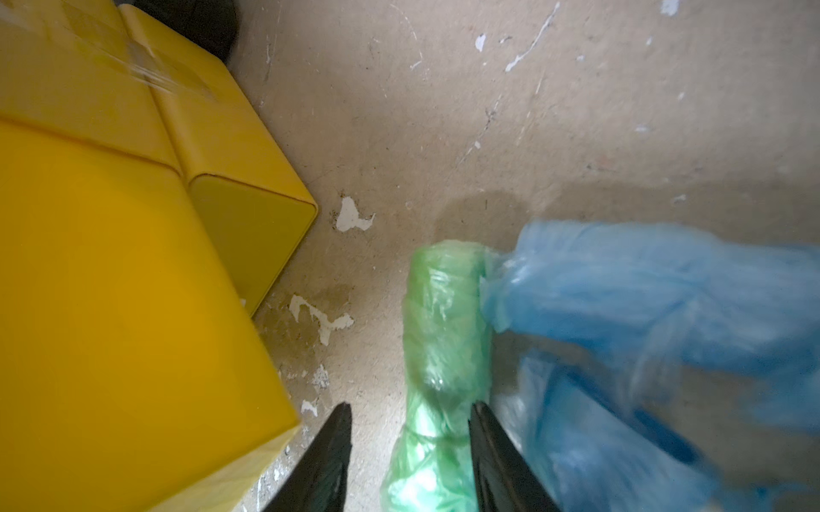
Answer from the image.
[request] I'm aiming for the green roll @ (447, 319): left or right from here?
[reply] Right.
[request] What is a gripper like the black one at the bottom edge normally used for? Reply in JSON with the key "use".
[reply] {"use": "grasping and holding objects"}
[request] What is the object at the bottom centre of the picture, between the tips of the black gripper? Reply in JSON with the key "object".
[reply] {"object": "green plastic roll"}
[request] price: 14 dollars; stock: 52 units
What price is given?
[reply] The price given is 14 dollars.
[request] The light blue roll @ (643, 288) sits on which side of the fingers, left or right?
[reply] Right.
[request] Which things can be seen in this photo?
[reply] The photo shows a green plastic roll, blue plastic rolls or bundles, yellow box-like objects, and black gripper fingers on a worn, scuffed surface.
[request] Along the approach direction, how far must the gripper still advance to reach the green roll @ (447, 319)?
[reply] 0.8 in.
